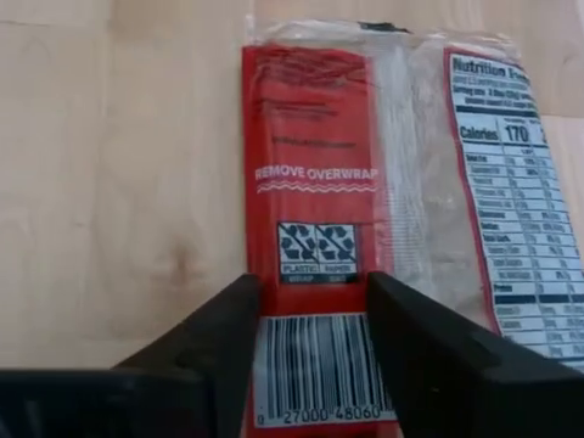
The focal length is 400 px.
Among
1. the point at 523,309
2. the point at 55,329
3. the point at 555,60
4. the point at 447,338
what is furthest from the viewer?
the point at 555,60

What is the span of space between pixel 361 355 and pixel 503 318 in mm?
45

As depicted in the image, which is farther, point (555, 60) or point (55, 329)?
point (555, 60)

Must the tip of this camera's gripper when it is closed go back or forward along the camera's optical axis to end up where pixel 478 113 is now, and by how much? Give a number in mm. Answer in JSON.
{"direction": "forward", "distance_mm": 23}

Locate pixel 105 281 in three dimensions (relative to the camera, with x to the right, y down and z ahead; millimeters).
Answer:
(-49, 16, 101)

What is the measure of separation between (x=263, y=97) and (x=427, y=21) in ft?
0.25

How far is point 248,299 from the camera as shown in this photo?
0.289 ft

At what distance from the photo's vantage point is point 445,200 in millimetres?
121

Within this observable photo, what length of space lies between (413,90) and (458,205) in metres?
0.04

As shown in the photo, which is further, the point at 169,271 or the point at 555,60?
the point at 555,60

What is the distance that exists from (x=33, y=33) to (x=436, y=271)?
0.458 feet

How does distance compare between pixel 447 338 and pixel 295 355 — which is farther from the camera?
pixel 295 355

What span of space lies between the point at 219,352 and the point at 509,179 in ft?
0.36

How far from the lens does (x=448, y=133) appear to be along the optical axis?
0.13 meters

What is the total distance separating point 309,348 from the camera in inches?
3.88

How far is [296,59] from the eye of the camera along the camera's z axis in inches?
4.81

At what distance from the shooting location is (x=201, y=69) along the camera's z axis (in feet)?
0.40

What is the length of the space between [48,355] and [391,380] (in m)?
0.08

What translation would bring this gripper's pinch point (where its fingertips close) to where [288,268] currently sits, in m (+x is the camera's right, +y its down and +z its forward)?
(-0.006, -0.006, -0.007)

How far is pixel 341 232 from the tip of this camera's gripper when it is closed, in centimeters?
1.7

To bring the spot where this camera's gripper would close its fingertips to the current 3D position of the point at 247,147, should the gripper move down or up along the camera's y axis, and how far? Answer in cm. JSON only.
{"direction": "up", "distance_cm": 4.0}

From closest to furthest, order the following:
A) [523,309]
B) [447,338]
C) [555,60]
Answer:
1. [447,338]
2. [523,309]
3. [555,60]

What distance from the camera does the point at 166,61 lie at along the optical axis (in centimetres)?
12.1

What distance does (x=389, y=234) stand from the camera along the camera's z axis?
0.369ft

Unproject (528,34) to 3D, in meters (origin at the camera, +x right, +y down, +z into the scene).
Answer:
(0.091, -0.071, 0.156)

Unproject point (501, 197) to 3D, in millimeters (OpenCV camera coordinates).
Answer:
(65, -7, 125)

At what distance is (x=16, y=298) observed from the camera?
0.10 m
